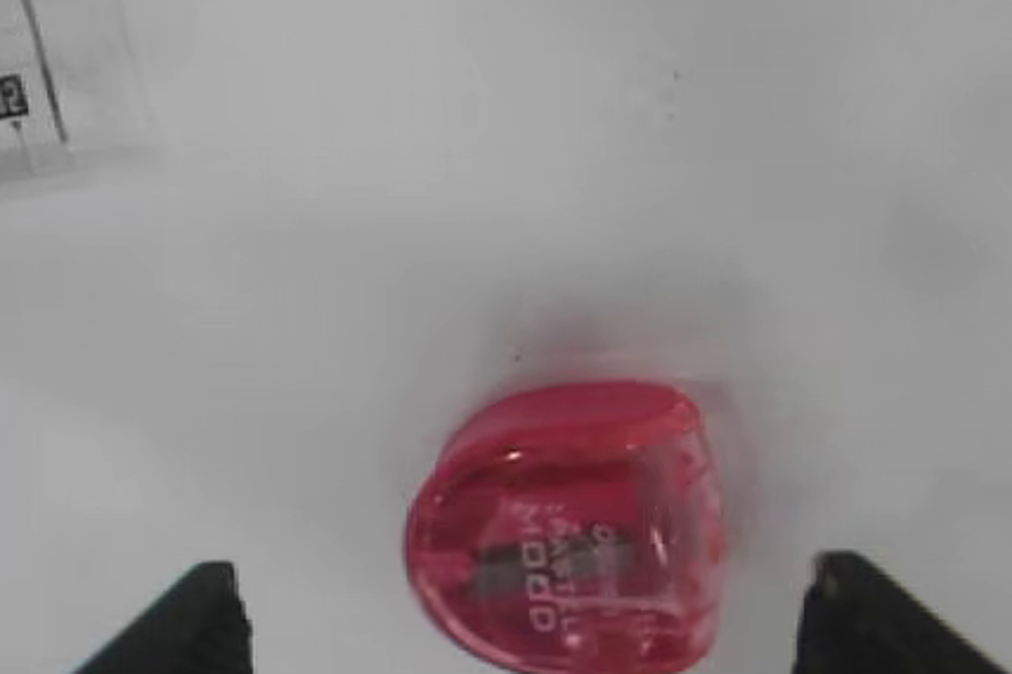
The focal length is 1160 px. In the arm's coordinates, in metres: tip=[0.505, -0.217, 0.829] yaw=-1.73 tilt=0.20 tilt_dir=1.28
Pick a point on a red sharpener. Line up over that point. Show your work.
Red sharpener: pixel (571, 526)
Where the gripper would land: (552, 476)
Offset right in the picture ≈ 0.002 m
Offset up in the picture ≈ -0.007 m
Picture right, in the arm's axes = (cos(yaw), sin(yaw)) = (cos(-1.73), sin(-1.73)) = (-0.159, -0.987)
Picture up, in the arm's axes = (-sin(yaw), cos(yaw)) = (0.987, -0.159)
Move = offset right × picture right + offset up × picture up = 0.002 × (-0.159, -0.987) + (-0.007) × (0.987, -0.159) = (-0.007, -0.001) m
New position = tip + move = (0.505, -0.217) + (-0.007, -0.001) = (0.498, -0.218) m
Length of the move = √((-0.007)² + (-0.001)²) = 0.007 m
Lined up before moving (within 0.02 m)? 0.007 < 0.02, so yes
